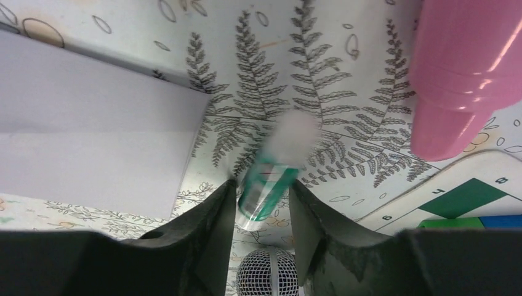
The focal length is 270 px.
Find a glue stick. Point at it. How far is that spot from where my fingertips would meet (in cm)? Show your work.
Where the fingertips would meet: pixel (262, 183), depth ≈ 14.9 cm
Glue stick: pixel (271, 176), depth ≈ 13.1 cm
Ahead = object depth - fingertip depth = 13.1 - 14.9 = -1.8 cm
Right of the fingertips ≈ 0.5 cm
Down from the fingertips ≈ -0.6 cm
Distance = √(ahead² + right² + down²) = √((-1.8)² + 0.5² + (-0.6)²) = 2.0 cm
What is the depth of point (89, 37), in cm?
8.6
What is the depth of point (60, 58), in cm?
9.0
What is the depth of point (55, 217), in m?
0.174
